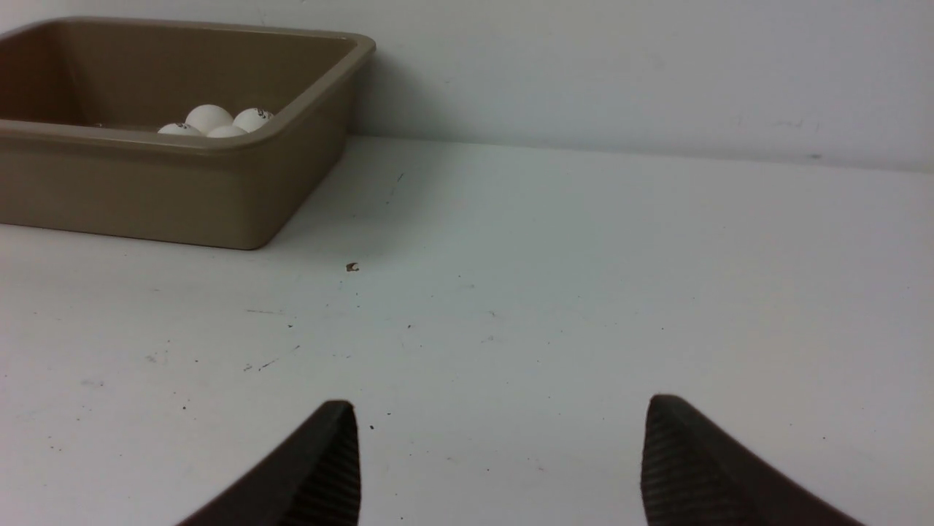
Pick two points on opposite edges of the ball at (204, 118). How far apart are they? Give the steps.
Actual size ≈ 3.0 cm
Endpoints: (190, 125), (225, 110)
Apparent size = sqrt((225 - 190)^2 + (125 - 110)^2) = 38 px
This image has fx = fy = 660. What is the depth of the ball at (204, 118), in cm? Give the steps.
Distance = focal length * actual size / apparent size = 660 * 3.0 / 38 = 52.1 cm
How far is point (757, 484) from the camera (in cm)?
8.5
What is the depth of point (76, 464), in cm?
30.0
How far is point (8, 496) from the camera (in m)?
0.28
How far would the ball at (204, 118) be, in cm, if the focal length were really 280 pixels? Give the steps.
Distance = focal length * actual size / apparent size = 280 * 3.0 / 38 = 22.1 cm
